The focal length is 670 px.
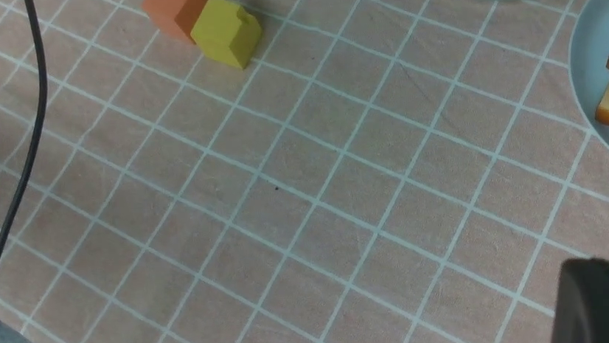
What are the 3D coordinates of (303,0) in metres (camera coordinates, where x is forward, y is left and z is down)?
(0.524, 0.001, -0.135)

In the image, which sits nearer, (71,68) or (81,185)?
(81,185)

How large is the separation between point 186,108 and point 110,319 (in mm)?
160

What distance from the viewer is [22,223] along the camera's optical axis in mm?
514

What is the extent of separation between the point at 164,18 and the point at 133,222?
0.15 meters

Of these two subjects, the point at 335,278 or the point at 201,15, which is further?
the point at 201,15

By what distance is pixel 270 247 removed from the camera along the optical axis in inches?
17.96

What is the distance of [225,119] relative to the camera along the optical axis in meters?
0.50

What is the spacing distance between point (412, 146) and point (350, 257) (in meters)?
0.09

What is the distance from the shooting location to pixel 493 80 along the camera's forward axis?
45.9 cm

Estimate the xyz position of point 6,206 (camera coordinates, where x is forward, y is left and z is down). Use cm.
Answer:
(52.3, 22.4, 2.6)

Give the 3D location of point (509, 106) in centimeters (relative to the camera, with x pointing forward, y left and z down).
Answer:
(44.9, -14.0, -4.4)

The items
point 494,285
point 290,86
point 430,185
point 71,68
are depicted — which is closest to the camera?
point 494,285

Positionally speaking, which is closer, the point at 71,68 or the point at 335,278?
the point at 335,278

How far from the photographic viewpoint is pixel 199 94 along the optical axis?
1.693 feet

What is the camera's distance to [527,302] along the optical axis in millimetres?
401

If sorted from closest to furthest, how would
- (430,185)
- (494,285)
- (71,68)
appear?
1. (494,285)
2. (430,185)
3. (71,68)

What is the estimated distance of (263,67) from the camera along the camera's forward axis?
0.51 metres

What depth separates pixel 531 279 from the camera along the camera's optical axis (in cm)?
40.5

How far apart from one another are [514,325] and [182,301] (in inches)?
8.48

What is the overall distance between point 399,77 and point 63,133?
10.40 inches

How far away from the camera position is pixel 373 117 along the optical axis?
472mm
